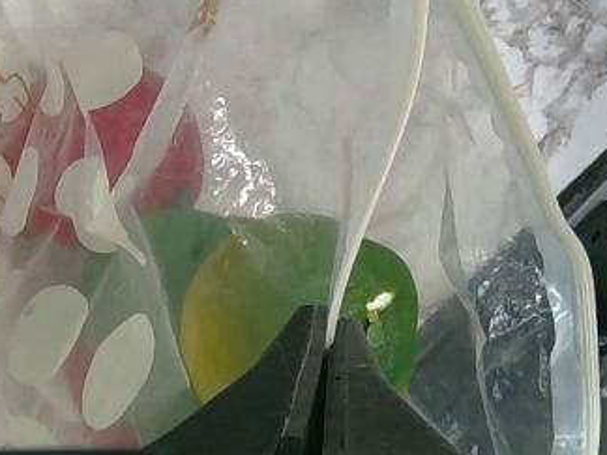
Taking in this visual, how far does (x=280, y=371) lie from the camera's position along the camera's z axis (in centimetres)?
10.7

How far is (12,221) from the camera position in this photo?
29.7 centimetres

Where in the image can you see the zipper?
(420,66)

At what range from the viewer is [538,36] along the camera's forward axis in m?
0.552

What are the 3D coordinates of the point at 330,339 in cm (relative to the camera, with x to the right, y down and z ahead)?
(0.5, 1.9, 12.4)

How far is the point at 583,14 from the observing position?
1.945ft

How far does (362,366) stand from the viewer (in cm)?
10.9

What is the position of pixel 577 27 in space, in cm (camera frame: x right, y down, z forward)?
(22.5, -16.4, 58.7)

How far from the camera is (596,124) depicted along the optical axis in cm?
61.2

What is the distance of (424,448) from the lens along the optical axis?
0.079m

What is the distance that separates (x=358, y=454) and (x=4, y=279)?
256 mm

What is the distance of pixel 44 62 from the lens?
315 millimetres
